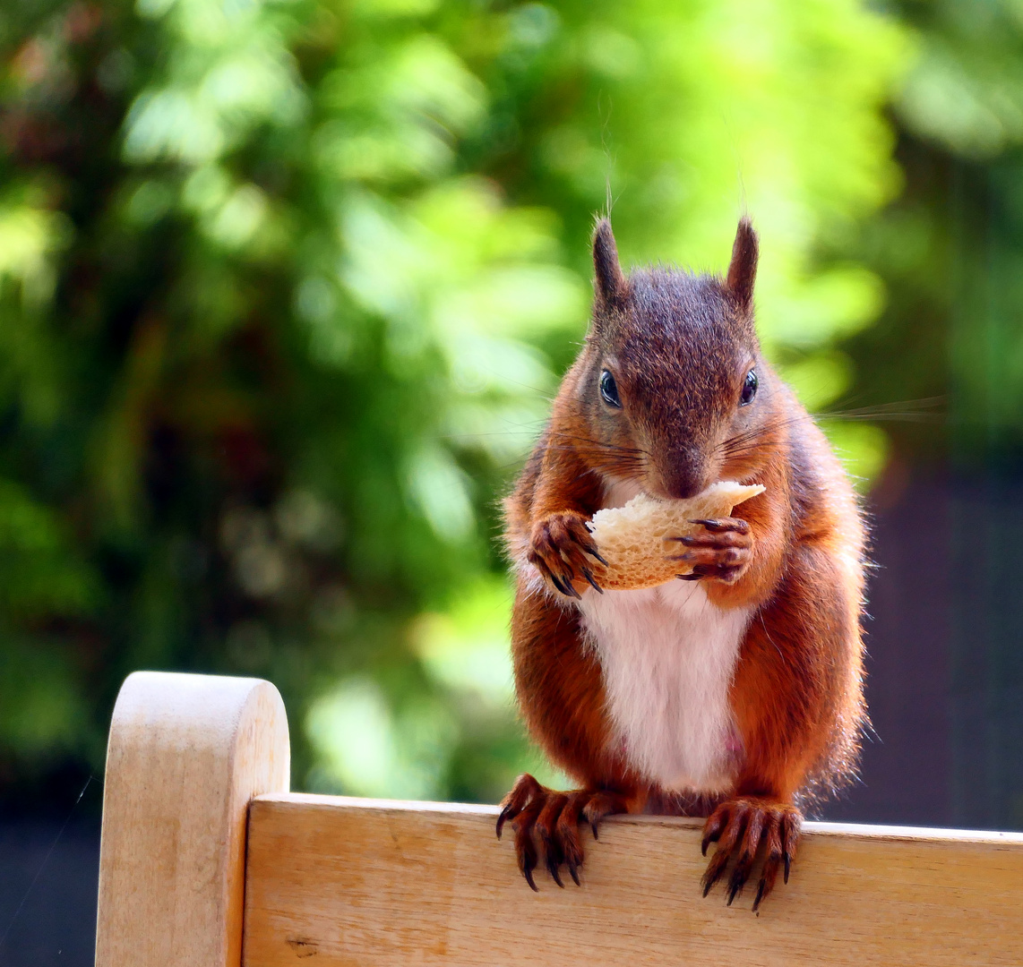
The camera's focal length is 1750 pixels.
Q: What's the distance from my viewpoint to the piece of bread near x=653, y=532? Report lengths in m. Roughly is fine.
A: Approximately 0.46 m
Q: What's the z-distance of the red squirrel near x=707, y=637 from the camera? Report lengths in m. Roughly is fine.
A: Approximately 0.51 m
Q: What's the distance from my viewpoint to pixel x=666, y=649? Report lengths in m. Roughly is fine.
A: Approximately 0.52 m
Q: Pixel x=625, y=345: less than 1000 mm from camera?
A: Yes
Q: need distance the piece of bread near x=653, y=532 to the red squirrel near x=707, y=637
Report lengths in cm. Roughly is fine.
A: Approximately 6 cm
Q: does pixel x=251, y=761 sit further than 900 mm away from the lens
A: No
